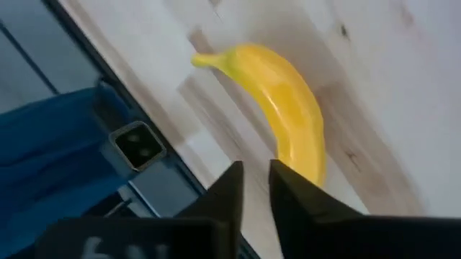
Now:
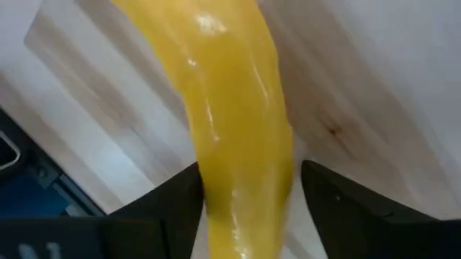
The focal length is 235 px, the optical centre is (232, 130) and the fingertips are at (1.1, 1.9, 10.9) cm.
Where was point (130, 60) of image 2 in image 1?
[241, 108]
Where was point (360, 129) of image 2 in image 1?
[365, 157]
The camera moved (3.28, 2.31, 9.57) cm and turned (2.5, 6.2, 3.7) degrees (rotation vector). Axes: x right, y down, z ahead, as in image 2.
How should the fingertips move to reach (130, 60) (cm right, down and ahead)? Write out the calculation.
Match in image 1: (241, 108)
Lens distortion: small
With the camera's turn undone = (241, 108) rotated by (-2.5, -6.2, -3.7) degrees = (214, 119)
Shift in x = 214 - 130 = 84 px
Pixels from centre = 214 - 232 = -18 px
Depth = (focal length × move right - pixels from centre × move ahead) / shift = (235 × 3.28 - (-18) × 9.57) / 84 = (770.8 - (-172.26)) / 84 = 943.06 / 84 = 11.2 cm
Right of the camera = (x - centre x) × depth / focal length = (130 - 232) × 11.2 / 235 = -4.9 cm
Down from the camera = (y - centre y) × depth / focal length = (60 - 130) × 11.2 / 235 = -3.3 cm
From the fingertips = (right, down, depth) - fingertips = (-4.9, -3.3, 11.2) - (1.1, 1.9, 10.9) = (-6.0, -5.2, 0.3) cm
Would the fingertips close on that exact spot? no
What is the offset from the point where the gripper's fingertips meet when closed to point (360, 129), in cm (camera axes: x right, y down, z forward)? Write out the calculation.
Match in image 1: (365, 157)
Lens distortion: small
With the camera's turn undone = (365, 157) rotated by (-2.5, -6.2, -3.7) degrees = (336, 158)
Shift in y = 158 - 129 = 29 px
Pixels from centre = 158 - 130 = 28 px
Depth = (focal length × move down - pixels from centre × move ahead) / shift = (235 × 2.31 - 28 × 9.57) / 29 = (542.85 - 267.96) / 29 = 274.89 / 29 = 9.5 cm
Right of the camera = (x - centre x) × depth / focal length = (360 - 232) × 9.5 / 235 = 5.2 cm
Down from the camera = (y - centre y) × depth / focal length = (129 - 130) × 9.5 / 235 = 0.0 cm
From the fingertips = (right, down, depth) - fingertips = (5.2, 0.0, 9.5) - (1.1, 1.9, 10.9) = (4.1, -1.9, -1.4) cm
Would the fingertips close on that exact spot? no
